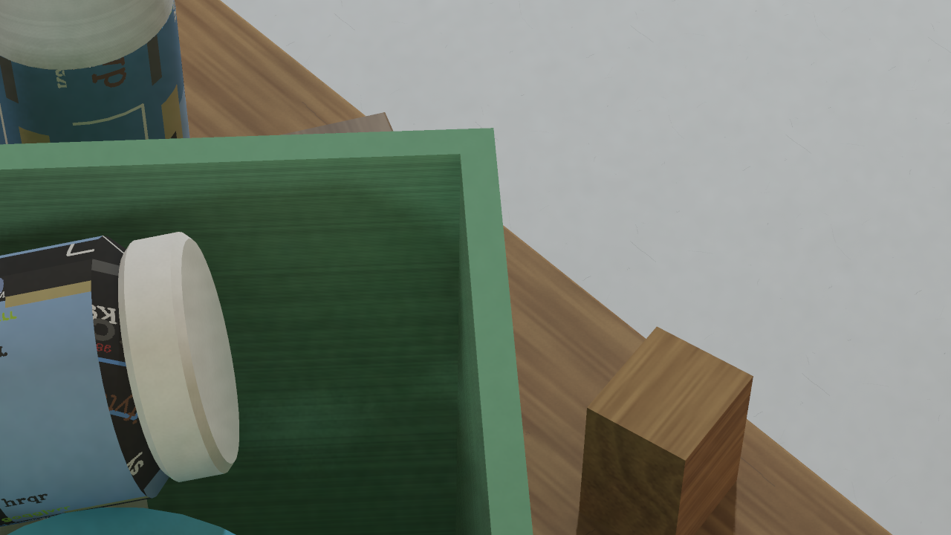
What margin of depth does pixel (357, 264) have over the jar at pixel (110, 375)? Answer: around 9cm
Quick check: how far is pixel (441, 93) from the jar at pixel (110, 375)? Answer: around 155cm
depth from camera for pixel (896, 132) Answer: around 203cm
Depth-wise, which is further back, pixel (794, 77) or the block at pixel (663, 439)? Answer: pixel (794, 77)
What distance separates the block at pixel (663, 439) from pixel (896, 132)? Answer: around 141cm
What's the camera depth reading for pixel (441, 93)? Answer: around 206cm
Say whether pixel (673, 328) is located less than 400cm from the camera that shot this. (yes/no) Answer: yes
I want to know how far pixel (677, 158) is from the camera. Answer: around 200cm
